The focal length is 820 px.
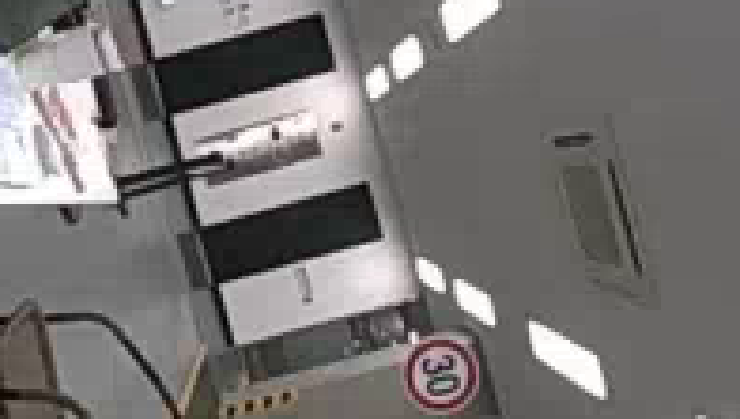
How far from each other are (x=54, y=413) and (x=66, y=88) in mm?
784

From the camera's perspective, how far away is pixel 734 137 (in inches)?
124.49

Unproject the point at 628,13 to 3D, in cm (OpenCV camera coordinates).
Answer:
(108.8, -84.4, 364.5)

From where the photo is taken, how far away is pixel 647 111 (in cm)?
372.6

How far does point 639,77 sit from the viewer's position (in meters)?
3.71

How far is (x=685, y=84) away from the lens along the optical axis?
11.075ft

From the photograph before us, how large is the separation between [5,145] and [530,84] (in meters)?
4.10

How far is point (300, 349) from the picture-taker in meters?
10.45

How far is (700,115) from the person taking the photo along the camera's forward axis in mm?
3338

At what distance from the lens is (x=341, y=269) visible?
10419 mm

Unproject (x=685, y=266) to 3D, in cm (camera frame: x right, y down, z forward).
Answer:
(136.4, 24.6, 381.2)

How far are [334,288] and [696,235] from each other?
23.321ft

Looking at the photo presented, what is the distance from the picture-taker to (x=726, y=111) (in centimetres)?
314.7

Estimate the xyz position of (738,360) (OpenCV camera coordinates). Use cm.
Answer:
(149.0, 61.8, 359.4)

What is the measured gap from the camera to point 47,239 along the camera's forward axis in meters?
3.91
